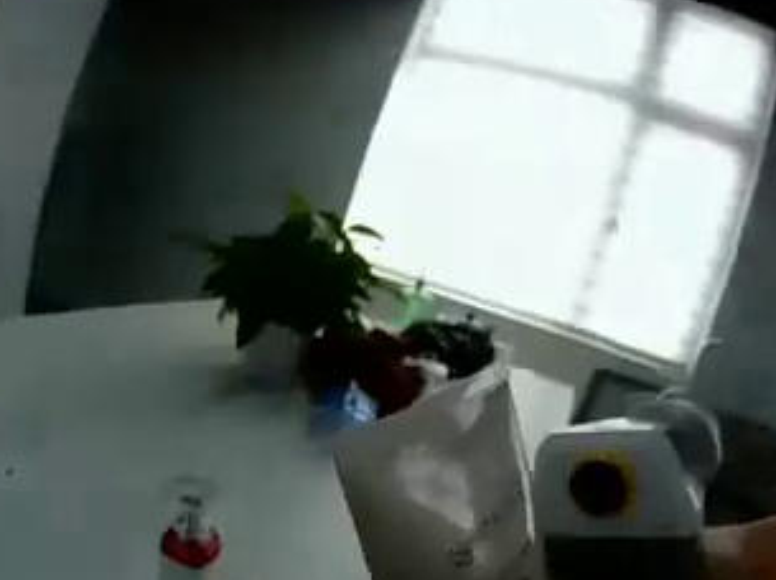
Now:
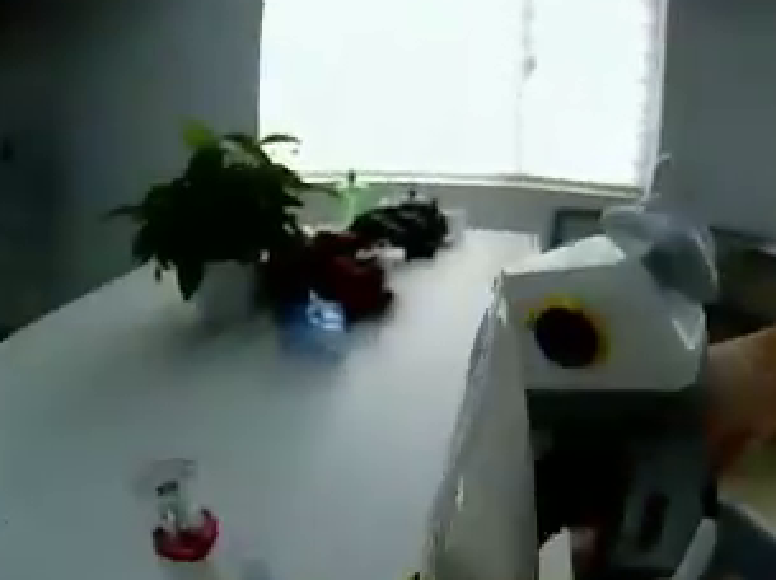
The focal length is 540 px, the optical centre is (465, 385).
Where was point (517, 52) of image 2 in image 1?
[602, 211]
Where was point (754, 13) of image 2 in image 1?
out of view
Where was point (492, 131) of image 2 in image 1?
[559, 278]
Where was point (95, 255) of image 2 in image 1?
[161, 271]
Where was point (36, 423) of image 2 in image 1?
[70, 402]
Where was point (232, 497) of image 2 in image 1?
[231, 534]
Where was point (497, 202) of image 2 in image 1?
[545, 347]
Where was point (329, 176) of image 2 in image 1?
[399, 277]
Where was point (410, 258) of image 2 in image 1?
[452, 377]
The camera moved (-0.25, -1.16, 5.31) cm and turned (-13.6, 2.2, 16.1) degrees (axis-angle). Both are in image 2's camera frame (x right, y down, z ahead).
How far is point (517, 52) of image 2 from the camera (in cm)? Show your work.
Match in image 1: (602, 211)
Lens distortion: too large to triangulate
Estimated depth ≈ 189.1 cm
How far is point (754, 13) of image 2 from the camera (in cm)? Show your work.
Match in image 1: out of view, so can't triangulate
Estimated depth ≈ 161.9 cm
